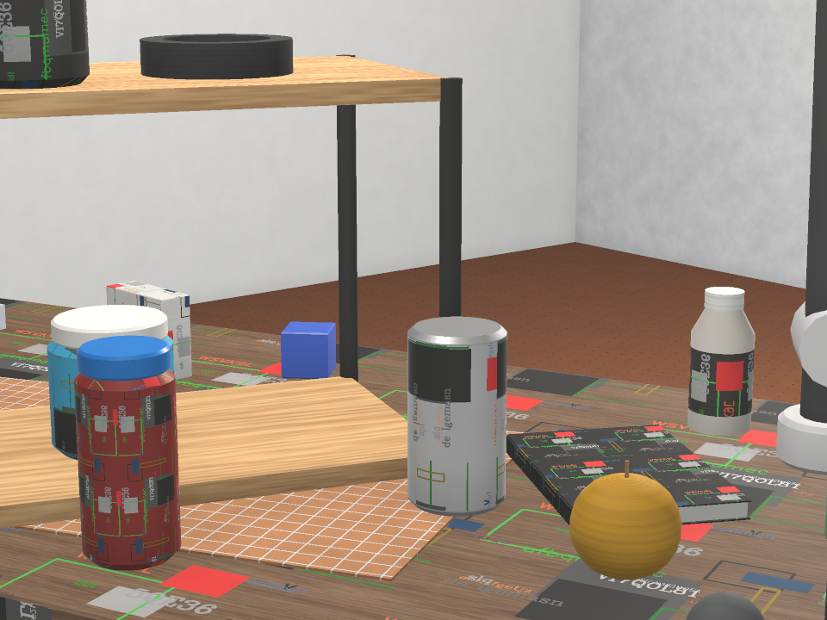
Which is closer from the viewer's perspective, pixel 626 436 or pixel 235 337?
pixel 626 436

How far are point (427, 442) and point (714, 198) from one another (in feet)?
12.824

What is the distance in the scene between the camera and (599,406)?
135.1cm

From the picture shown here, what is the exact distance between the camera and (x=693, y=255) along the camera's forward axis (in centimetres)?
496.4

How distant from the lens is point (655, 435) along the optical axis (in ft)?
4.009

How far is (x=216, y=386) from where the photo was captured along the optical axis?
1.411 metres

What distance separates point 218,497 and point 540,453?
23.2cm

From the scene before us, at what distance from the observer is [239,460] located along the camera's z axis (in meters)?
1.160

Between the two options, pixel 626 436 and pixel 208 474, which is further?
pixel 626 436

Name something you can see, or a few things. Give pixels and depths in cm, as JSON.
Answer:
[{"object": "jar", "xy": [127, 452], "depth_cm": 97.7}, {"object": "book", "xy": [607, 453], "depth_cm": 118.0}]

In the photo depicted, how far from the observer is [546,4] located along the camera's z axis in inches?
200.65

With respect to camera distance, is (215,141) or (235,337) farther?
(215,141)

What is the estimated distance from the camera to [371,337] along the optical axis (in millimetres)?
4101

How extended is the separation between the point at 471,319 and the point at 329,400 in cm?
22.9

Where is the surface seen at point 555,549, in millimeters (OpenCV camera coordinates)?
(89, 151, 1038)

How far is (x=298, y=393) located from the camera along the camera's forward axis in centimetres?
132.7

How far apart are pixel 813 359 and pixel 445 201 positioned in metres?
0.284

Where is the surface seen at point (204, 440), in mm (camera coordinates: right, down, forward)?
(-152, 95, 1205)
